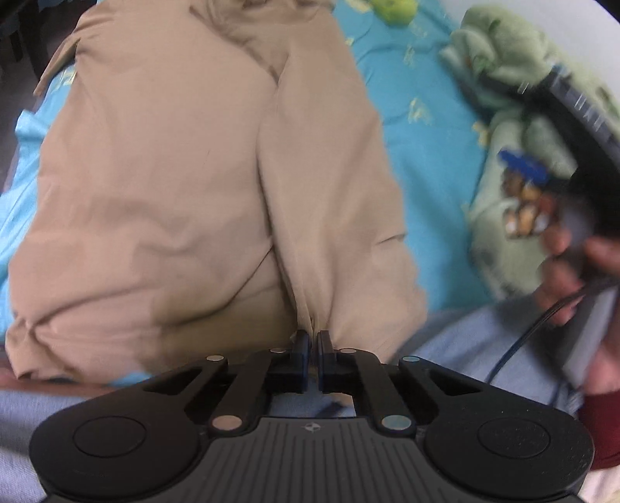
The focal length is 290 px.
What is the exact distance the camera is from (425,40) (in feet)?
1.614

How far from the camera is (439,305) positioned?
30.6 centimetres

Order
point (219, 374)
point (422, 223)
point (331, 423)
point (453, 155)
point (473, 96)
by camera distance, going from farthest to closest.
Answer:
point (473, 96) > point (453, 155) > point (422, 223) > point (219, 374) > point (331, 423)

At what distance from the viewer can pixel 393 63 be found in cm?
37.5

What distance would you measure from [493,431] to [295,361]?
72 millimetres

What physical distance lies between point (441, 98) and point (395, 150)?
0.242 meters

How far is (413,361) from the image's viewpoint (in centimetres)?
9.2

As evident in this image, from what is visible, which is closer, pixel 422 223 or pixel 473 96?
pixel 422 223

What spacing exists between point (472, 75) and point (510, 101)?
0.339ft

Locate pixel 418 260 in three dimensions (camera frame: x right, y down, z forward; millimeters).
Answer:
(115, -7, 302)

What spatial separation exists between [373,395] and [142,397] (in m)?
0.063

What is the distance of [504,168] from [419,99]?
18.6cm

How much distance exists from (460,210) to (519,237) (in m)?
0.124

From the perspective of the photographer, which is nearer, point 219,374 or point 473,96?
point 219,374

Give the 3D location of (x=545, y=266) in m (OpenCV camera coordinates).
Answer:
(0.181, 0.000, 0.170)

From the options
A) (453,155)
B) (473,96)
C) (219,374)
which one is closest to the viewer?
(219,374)

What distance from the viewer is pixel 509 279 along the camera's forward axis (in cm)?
35.9

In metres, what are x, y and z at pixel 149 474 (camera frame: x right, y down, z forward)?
(-0.031, 0.039, 0.037)

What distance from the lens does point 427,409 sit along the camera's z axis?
0.067 meters

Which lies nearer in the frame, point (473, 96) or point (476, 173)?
point (476, 173)

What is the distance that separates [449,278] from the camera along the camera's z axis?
323mm

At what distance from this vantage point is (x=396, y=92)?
0.344m

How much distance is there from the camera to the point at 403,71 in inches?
14.93
